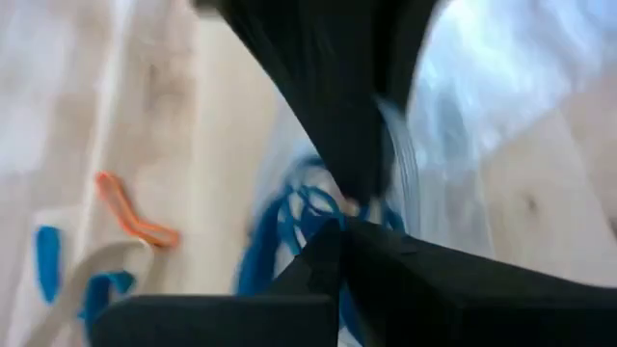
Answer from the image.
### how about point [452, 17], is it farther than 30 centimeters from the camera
No

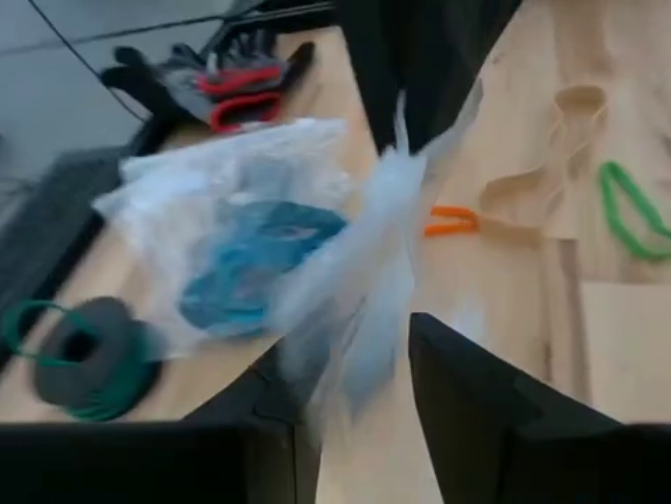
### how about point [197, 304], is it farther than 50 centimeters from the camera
No

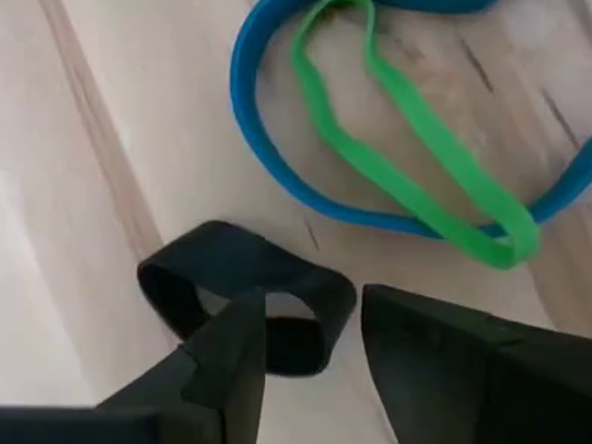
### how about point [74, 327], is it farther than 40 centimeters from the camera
No

